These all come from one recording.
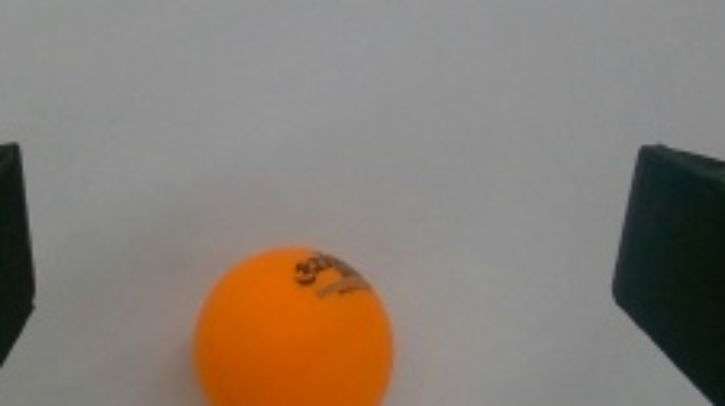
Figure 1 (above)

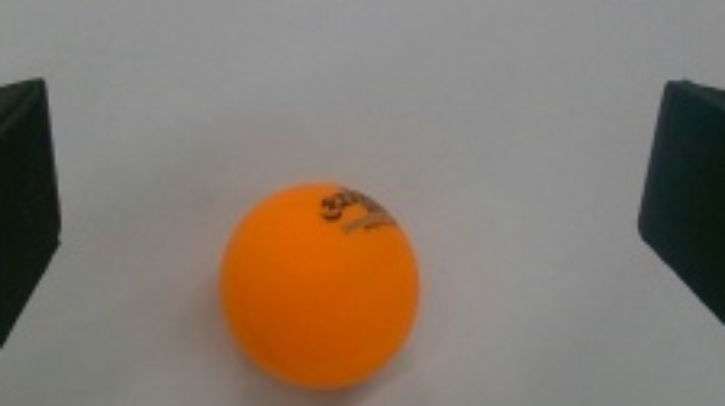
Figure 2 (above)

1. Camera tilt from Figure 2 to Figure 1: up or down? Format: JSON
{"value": "up"}
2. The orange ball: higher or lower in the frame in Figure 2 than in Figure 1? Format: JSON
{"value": "higher"}
